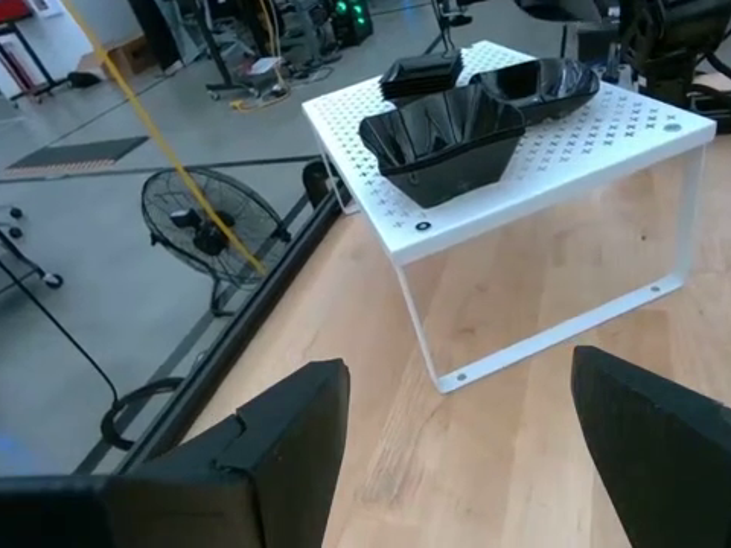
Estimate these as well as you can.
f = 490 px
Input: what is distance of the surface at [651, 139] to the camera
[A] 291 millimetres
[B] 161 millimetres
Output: [A] 291 millimetres
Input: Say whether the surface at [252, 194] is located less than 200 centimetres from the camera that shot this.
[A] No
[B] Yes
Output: [B] Yes
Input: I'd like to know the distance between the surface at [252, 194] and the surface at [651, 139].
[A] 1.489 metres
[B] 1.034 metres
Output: [A] 1.489 metres
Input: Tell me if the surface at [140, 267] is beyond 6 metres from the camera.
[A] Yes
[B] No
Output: [B] No
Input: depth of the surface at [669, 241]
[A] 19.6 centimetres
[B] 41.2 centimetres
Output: [B] 41.2 centimetres
